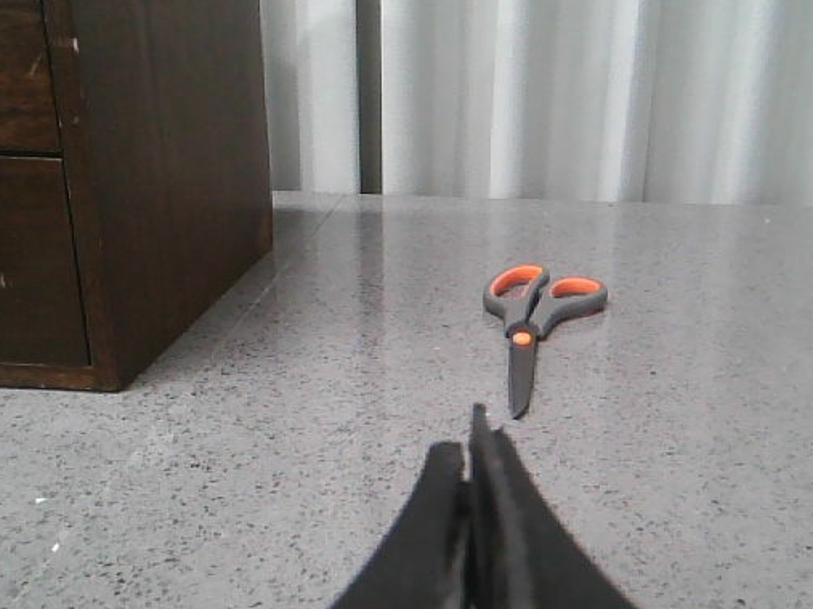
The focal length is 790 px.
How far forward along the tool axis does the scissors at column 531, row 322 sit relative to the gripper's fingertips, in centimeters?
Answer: 32.8
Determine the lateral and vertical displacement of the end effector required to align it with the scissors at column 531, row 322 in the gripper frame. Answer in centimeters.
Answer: right 3.7, then down 11.4
